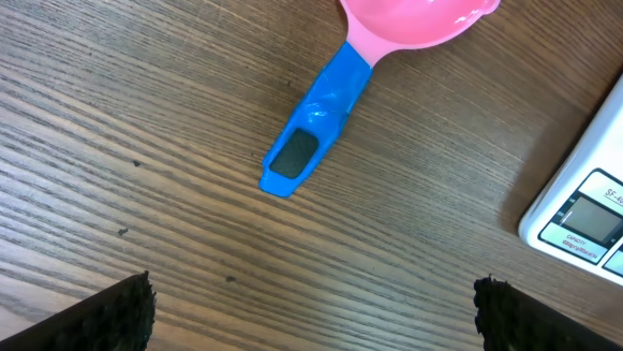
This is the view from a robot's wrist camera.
* **scoop in frame:** yes
* **the spot at (217, 94) camera range:** 6.6 in
* **measured depth of the spot at (180, 224):** 7.3 in
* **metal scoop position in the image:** no metal scoop in view
